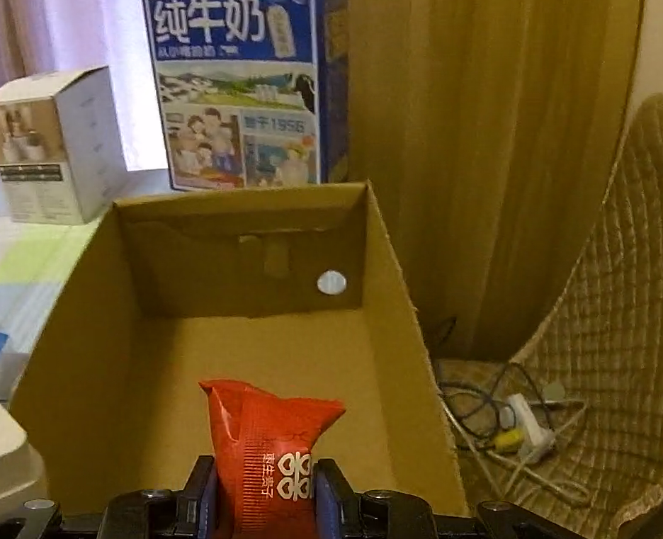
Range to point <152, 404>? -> 39.6 cm
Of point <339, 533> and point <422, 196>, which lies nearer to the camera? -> Point <339, 533>
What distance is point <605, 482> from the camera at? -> 64.6 cm
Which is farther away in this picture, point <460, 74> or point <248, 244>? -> Point <460, 74>
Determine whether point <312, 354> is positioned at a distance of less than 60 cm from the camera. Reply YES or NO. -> YES
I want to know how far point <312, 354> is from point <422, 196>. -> 45.7 cm
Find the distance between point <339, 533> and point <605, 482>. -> 72.0 cm
